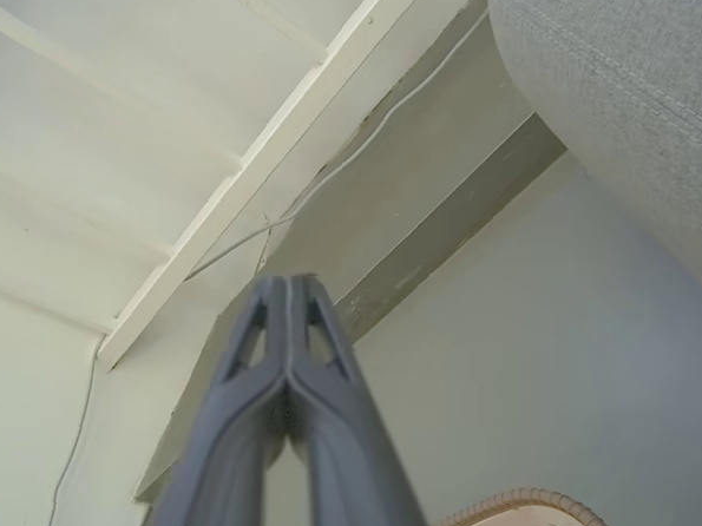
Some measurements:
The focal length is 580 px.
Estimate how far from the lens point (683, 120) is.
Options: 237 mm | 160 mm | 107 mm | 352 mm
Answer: 237 mm
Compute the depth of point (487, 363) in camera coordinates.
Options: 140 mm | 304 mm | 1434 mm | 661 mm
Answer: 661 mm
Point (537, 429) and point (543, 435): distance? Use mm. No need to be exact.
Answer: 8 mm.
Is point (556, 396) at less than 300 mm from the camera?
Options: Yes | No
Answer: No
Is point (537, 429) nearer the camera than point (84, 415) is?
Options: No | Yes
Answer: Yes
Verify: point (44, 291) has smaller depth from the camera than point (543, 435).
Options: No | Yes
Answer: No
